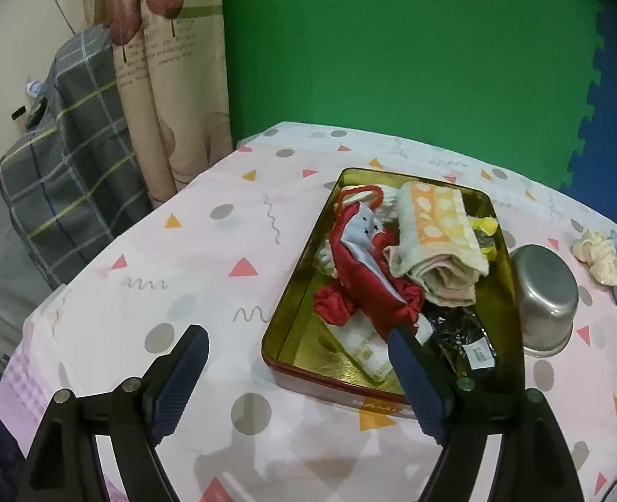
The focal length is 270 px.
**Question:** Need to know the nearer one: the folded orange-and-white towel at column 436, row 230 or the curtain at column 168, row 89.
**Answer:** the folded orange-and-white towel

**Question:** Need to know the nearer one: the spot at column 258, row 337 or the red cloth at column 361, row 287.
**Answer:** the red cloth at column 361, row 287

**Question:** Need to know the nearer one: the gold tin box at column 295, row 340 or the spot at column 136, row 388.
**Answer:** the spot at column 136, row 388

**Question:** Need to know the nearer one: the spot at column 206, row 424 or the spot at column 252, row 152.
**Answer:** the spot at column 206, row 424

**Question:** Need to know the nearer one: the spot at column 279, row 88 or the spot at column 133, row 214.
**Answer:** the spot at column 279, row 88

**Question:** Next, the distance between the gold tin box at column 295, row 340 and the red cloth at column 361, row 287. [metres]
**Answer:** approximately 0.082 m

**Question:** How far does the camera sit from the spot at column 207, row 195? [metres]
**Answer:** approximately 0.364 m

